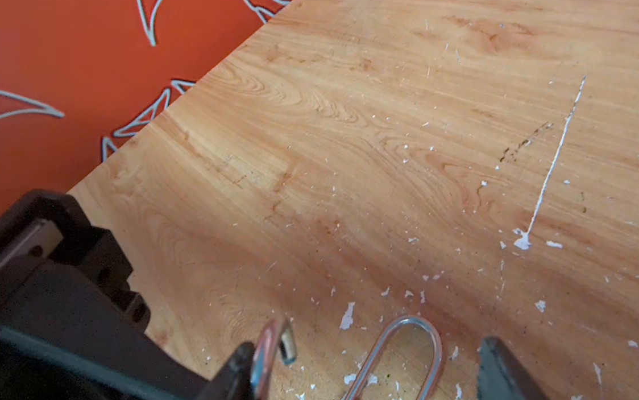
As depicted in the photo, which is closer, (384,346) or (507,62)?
(384,346)

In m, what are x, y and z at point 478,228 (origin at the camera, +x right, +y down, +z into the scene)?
(0.126, 0.020, 0.292)

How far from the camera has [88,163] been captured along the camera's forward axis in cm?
66.1

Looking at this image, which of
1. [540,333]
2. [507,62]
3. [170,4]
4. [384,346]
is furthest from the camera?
[170,4]

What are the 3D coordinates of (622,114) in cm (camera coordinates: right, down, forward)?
(25.4, -6.6, 28.3)

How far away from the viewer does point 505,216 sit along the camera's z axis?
0.939ft

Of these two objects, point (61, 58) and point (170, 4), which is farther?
point (170, 4)

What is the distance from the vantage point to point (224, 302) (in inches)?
14.44

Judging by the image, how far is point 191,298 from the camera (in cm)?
38.6

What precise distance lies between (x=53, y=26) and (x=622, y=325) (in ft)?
2.33

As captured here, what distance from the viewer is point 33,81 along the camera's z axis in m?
0.57

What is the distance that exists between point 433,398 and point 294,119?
1.066ft

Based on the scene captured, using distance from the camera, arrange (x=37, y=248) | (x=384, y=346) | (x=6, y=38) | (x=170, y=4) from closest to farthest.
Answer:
(x=37, y=248)
(x=384, y=346)
(x=6, y=38)
(x=170, y=4)

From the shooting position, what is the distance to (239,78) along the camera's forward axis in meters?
0.60

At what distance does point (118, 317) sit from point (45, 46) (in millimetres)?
589

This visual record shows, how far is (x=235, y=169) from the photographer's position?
1.540 ft

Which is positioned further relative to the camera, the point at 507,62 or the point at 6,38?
the point at 6,38

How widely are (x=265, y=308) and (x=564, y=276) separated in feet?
0.75

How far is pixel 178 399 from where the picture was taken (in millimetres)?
119

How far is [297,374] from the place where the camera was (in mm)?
300

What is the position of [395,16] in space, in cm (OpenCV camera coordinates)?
(11.0, -24.8, 51.4)

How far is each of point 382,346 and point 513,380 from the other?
21.0 cm

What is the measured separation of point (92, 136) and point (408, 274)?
565mm
